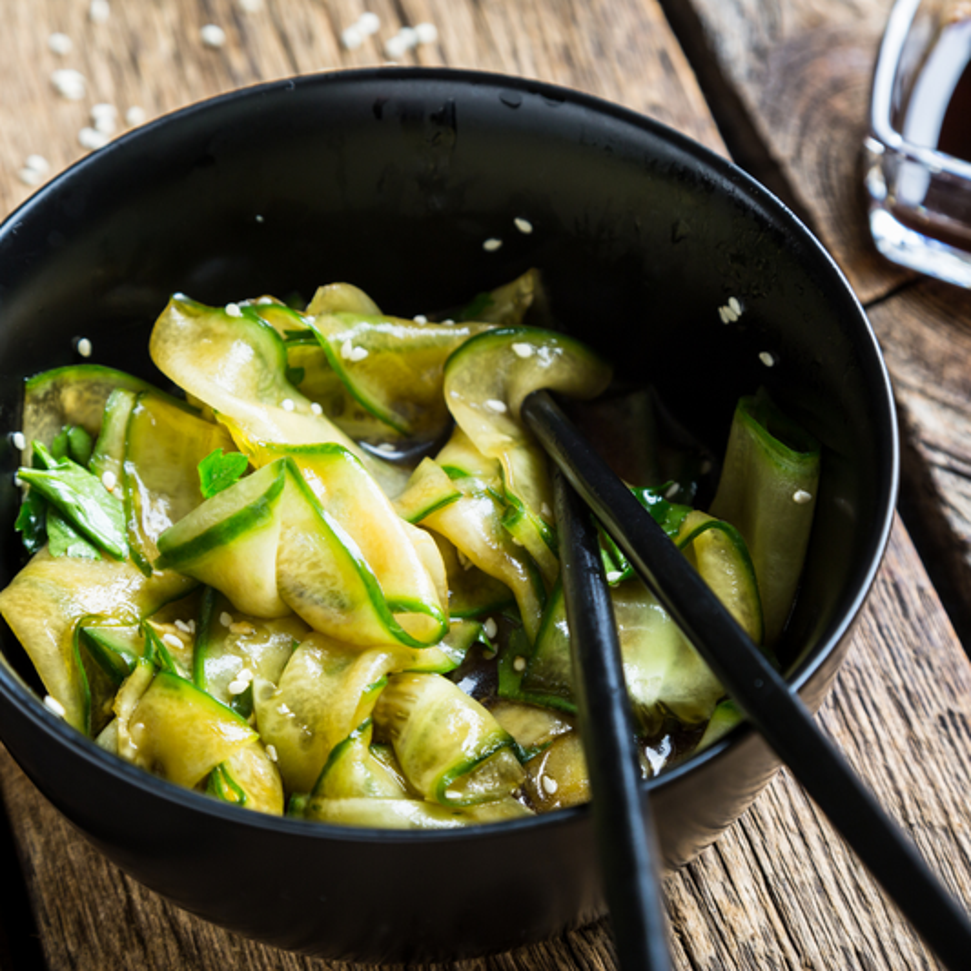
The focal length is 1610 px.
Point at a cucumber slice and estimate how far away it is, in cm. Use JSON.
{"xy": [769, 500], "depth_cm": 24.6}
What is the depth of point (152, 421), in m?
0.258
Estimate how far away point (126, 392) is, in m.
0.260
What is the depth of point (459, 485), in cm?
25.4
